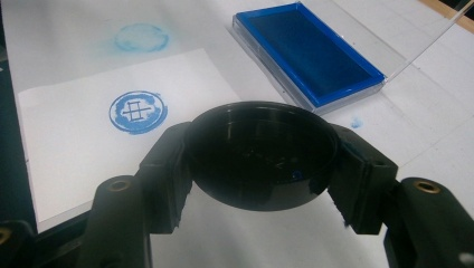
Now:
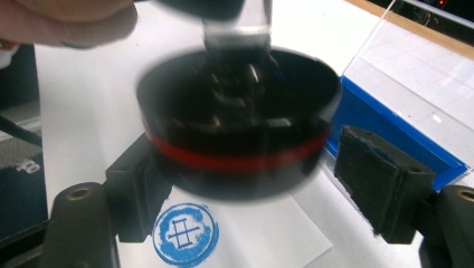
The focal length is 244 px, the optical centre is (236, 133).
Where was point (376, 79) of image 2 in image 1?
[333, 12]
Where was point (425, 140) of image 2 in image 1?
[358, 55]
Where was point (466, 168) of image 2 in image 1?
[384, 77]
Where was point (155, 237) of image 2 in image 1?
[111, 112]
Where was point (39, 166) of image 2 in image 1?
[5, 70]
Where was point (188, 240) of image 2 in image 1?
[140, 116]
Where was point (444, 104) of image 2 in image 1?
[388, 36]
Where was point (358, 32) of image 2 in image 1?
out of view
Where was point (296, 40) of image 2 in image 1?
out of view
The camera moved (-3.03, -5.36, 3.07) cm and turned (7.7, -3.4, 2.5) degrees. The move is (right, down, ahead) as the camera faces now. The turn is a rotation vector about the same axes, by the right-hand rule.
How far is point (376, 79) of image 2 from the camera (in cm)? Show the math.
Match in image 1: (333, 12)
Lens distortion: small
Corrected for the turn = (333, 12) rotated by (-7.7, 3.4, -2.5) degrees = (340, 44)
Disparity in x = 340 - 376 = -36 px
Pixels from centre = 340 - 236 = 104 px
Depth = (focal length * move right - pixels from centre * move ahead) / disparity = (244 * (-3.03) - 104 * 3.07) / (-36) = (-739.32 - 319.28) / (-36) = -1058.6 / (-36) = 29.4 cm
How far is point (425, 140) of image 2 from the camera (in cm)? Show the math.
Match in image 1: (358, 55)
Lens distortion: small
Corrected for the turn = (358, 55) rotated by (-7.7, 3.4, -2.5) degrees = (369, 83)
Disparity in y = 83 - 140 = -57 px
Pixels from centre = 83 - 133 = -50 px
Depth = (focal length * move down - pixels from centre * move ahead) / disparity = (244 * (-5.36) - (-50) * 3.07) / (-57) = (-1307.84 - (-153.5)) / (-57) = -1154.34 / (-57) = 20.3 cm
